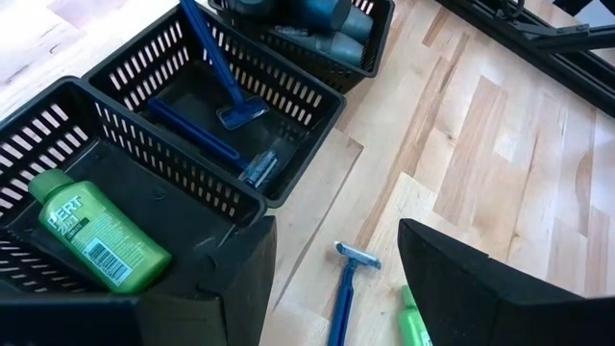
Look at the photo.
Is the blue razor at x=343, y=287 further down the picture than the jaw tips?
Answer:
Yes.
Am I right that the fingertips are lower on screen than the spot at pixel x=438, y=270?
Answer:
No.
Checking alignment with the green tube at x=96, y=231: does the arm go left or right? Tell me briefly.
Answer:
From what I can see, left.
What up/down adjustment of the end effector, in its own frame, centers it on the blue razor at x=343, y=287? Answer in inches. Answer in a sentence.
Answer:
It's 4.5 inches down.
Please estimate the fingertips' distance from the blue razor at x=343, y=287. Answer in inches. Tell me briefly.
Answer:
Something like 6.2 inches.
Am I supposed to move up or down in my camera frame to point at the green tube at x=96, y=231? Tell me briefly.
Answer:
Looks like down.
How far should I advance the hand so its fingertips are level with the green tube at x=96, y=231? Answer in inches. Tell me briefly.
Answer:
3.0 inches along the approach axis.
